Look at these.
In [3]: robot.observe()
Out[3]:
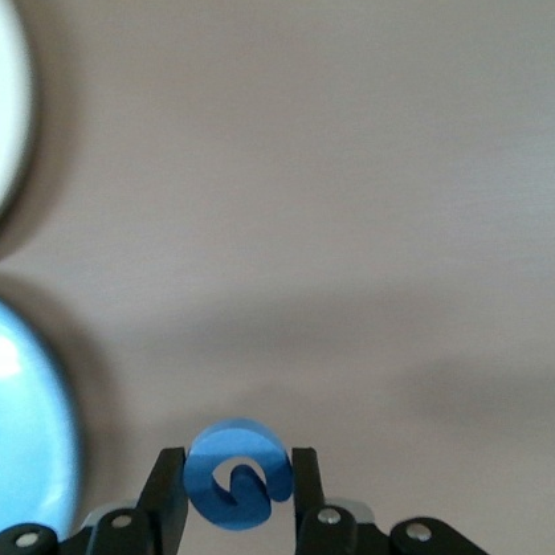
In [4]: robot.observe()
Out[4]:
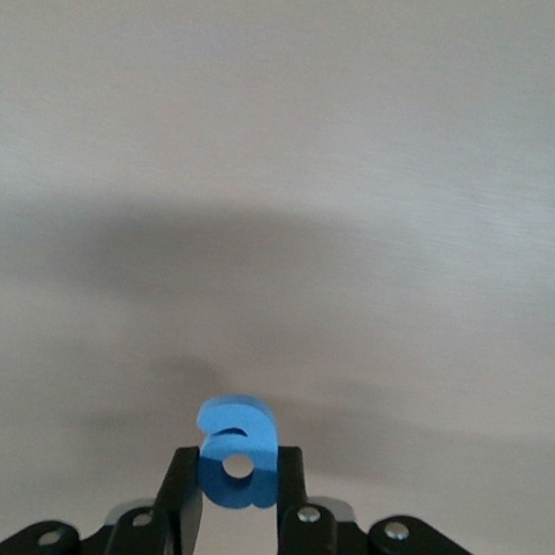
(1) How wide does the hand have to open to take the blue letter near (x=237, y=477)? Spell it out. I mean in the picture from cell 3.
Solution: Three centimetres
